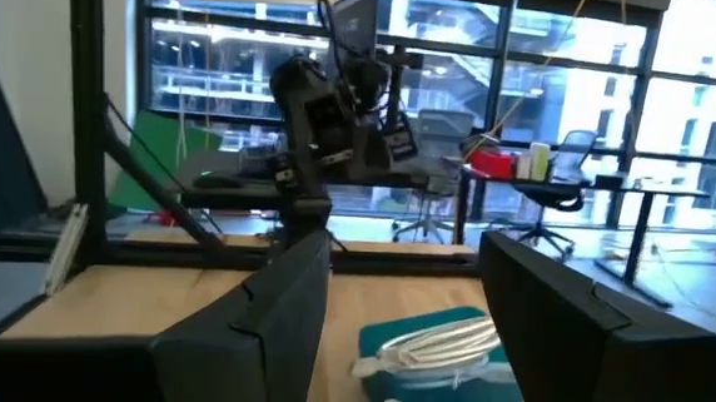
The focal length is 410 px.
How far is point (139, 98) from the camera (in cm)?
323.8
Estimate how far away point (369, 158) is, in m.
0.462
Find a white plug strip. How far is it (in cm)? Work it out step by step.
Position in the image: (70, 237)
Opposite edges: (48, 295), (82, 206)
Apparent span = sqrt((82 - 48)^2 + (295 - 206)^2) = 95 px
Physical span: about 14.4 cm
Distance = focal length * physical span / apparent span = 410 * 14.4 / 95 = 62.1 cm
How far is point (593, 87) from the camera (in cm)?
382.3
